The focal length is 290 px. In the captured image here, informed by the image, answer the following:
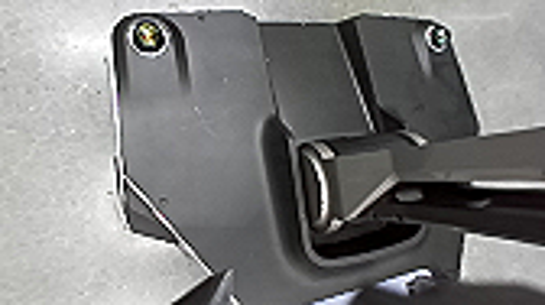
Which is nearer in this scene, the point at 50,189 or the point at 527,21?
the point at 50,189

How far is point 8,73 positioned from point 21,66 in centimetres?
2.7

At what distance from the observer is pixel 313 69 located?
1.801 ft

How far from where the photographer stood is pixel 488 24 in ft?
3.590

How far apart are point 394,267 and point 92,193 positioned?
62.9cm

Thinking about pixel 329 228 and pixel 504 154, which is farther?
pixel 329 228

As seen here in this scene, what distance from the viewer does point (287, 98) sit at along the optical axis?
51.3 centimetres

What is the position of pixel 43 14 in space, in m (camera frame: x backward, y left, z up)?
(-0.656, 0.511, 0.309)

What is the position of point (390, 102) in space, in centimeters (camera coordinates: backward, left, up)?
(-53.3, -21.5, 9.2)

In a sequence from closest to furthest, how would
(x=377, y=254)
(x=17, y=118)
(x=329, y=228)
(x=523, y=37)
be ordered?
(x=329, y=228)
(x=377, y=254)
(x=17, y=118)
(x=523, y=37)

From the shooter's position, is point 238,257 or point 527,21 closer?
point 238,257

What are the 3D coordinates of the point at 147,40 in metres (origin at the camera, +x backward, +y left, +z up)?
(-0.413, 0.175, 0.158)

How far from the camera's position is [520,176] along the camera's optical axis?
0.697ft

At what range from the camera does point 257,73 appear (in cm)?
46.7

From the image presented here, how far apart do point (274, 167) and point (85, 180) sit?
476 mm

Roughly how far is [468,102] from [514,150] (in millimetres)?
448

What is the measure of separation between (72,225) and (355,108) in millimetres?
642

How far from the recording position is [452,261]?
1.698 feet

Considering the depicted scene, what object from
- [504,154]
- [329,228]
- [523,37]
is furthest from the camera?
[523,37]

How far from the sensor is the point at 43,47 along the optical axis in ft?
2.133

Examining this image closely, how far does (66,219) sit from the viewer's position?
637mm

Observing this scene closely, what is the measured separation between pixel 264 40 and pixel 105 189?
1.569 feet

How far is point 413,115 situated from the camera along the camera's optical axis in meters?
0.539
